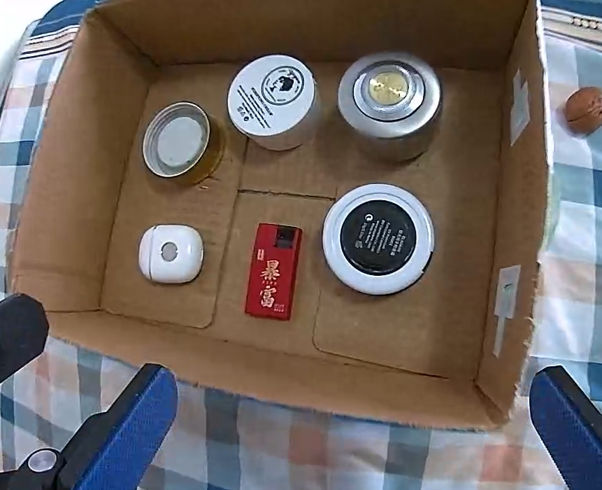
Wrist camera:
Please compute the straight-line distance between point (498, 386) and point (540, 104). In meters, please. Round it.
0.15 m
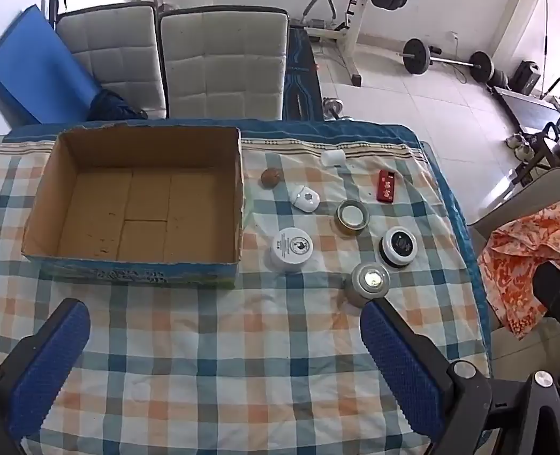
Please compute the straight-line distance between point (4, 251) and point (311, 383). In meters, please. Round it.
0.61 m
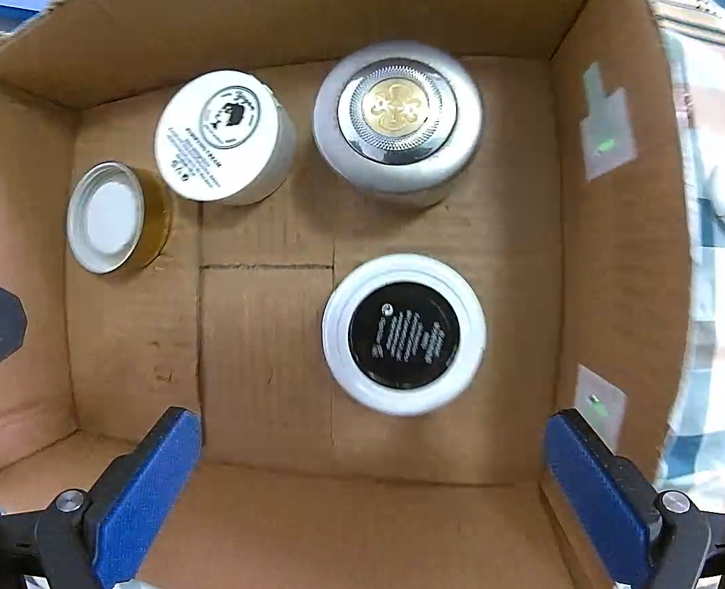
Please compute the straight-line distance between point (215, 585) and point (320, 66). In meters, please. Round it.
0.26 m
